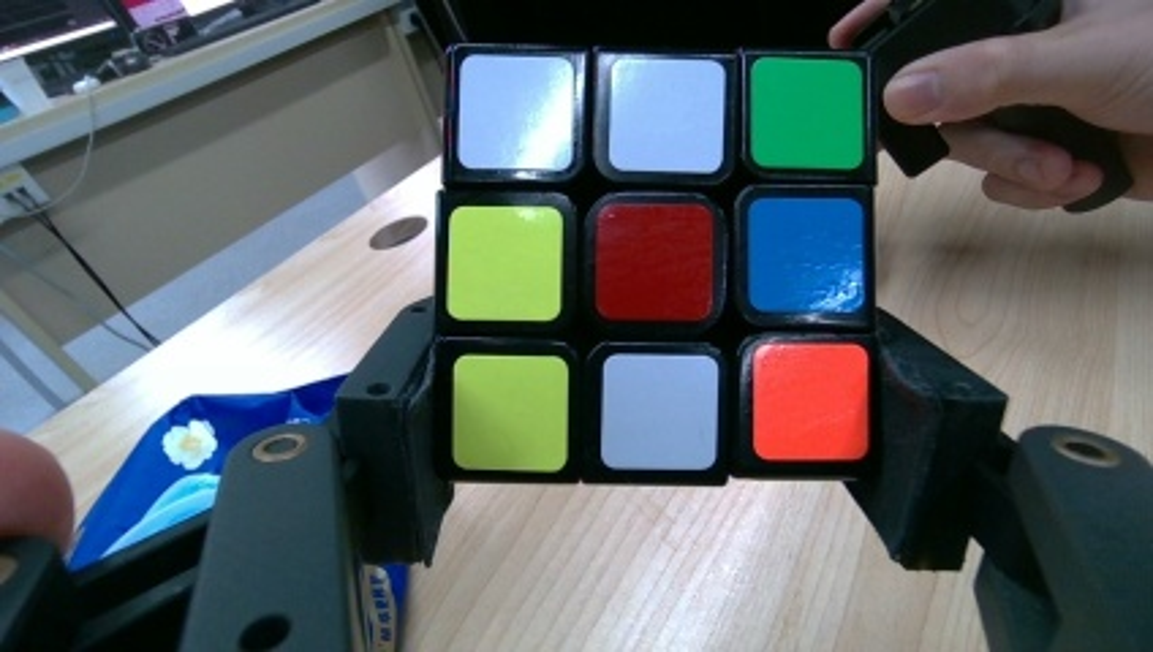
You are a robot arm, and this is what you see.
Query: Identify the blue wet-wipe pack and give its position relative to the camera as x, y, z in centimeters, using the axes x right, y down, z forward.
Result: (-17.0, 6.5, 24.4)
